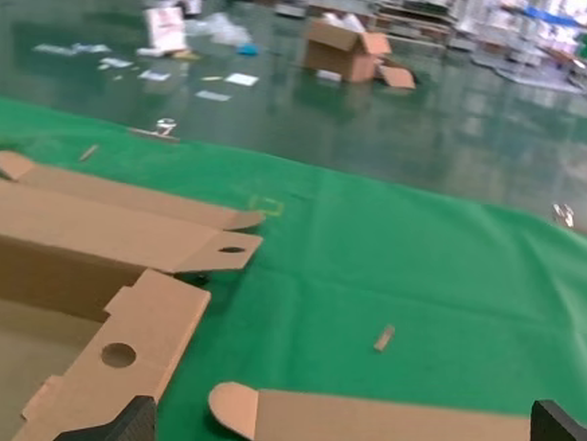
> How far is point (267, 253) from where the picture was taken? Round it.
The camera is 54 centimetres from point (267, 253).
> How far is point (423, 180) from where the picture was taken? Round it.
The camera is 271 centimetres from point (423, 180).
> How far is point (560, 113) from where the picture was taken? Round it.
The camera is 410 centimetres from point (560, 113).
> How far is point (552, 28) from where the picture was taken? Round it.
The camera is 485 centimetres from point (552, 28).
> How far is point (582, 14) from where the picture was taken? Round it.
The camera is 466 centimetres from point (582, 14).
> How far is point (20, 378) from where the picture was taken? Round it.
The camera is 36 centimetres from point (20, 378).
